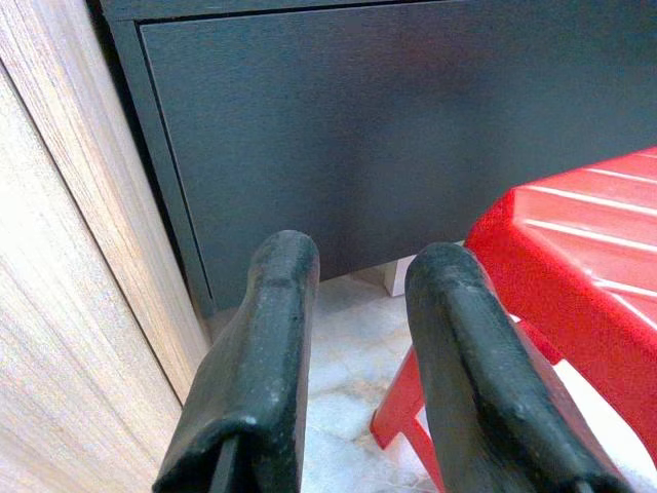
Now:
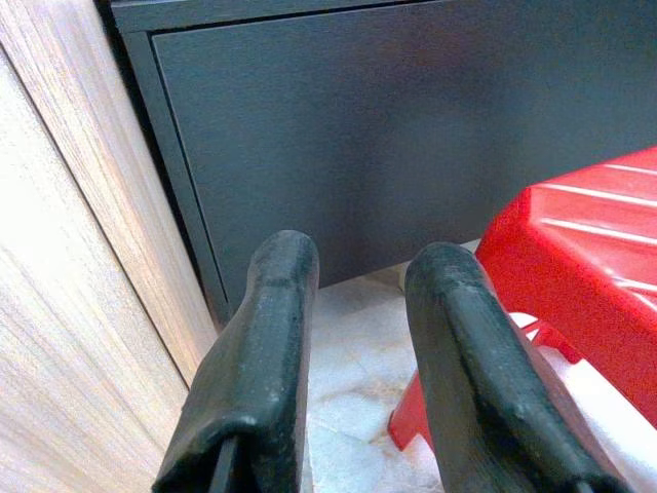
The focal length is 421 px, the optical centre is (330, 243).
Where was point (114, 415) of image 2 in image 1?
[92, 409]
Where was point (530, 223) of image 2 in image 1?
[513, 224]
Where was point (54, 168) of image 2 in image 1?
[35, 154]
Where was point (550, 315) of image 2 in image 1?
[532, 315]
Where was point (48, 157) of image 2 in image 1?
[29, 142]
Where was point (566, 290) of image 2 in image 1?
[547, 290]
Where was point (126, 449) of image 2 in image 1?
[104, 444]
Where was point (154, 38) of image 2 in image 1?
[142, 28]
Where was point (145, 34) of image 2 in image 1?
[132, 23]
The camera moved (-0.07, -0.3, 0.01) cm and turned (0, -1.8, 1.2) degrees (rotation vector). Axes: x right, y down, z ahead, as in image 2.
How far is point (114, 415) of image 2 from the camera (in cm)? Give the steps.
Match in image 1: (92, 409)
Lens distortion: small
With the camera's turn undone = (92, 409) rotated by (0, 1.8, -1.2) degrees = (113, 411)
Shift in y = 411 - 415 = -4 px, too small to triangulate
Depth ~ 28.9 cm
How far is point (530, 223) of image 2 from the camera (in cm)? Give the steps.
Match in image 1: (513, 224)
Lens distortion: small
With the camera's turn undone = (513, 224) rotated by (0, 1.8, -1.2) degrees = (528, 220)
Shift in y = 220 - 223 = -3 px, too small to triangulate
Depth ~ 30.6 cm
